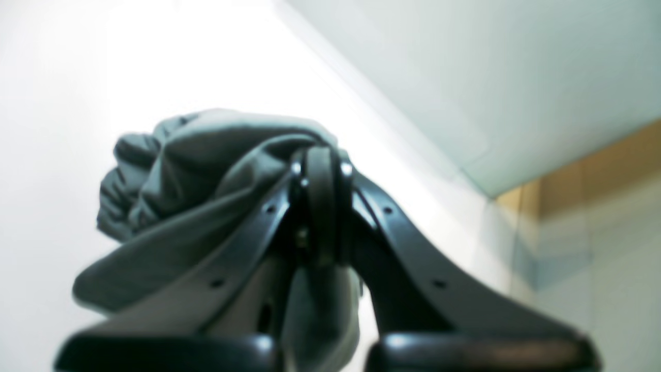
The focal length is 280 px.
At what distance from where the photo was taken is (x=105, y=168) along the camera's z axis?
13.11 inches

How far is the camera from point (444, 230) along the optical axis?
1.842 ft

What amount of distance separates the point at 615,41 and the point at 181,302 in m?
0.624

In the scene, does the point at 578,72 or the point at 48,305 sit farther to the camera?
the point at 578,72

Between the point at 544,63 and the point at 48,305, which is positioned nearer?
the point at 48,305

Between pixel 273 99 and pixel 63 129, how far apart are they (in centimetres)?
28.1

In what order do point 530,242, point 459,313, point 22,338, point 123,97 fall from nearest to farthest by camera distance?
1. point 459,313
2. point 22,338
3. point 123,97
4. point 530,242

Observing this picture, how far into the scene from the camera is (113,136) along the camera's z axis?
349 mm

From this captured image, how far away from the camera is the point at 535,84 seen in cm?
49.7

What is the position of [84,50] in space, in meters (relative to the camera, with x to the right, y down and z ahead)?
(-0.332, -0.183, 0.375)

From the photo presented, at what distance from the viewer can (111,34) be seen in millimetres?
402

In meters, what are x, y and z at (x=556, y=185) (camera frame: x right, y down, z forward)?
(0.557, -0.002, 0.694)

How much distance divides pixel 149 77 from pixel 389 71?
44.6 centimetres

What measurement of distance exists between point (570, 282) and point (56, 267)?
77.6 centimetres

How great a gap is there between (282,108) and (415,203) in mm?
308

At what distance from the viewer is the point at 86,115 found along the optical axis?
0.344 m

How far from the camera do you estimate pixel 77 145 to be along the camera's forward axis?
326 mm

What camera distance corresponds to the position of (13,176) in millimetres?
288

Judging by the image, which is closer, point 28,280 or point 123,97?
point 28,280

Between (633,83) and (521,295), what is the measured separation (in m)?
0.416

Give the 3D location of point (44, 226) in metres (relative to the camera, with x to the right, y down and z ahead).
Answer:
(-0.293, 0.041, 0.284)

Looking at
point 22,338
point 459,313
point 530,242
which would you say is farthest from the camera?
point 530,242

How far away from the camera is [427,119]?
2.098 ft
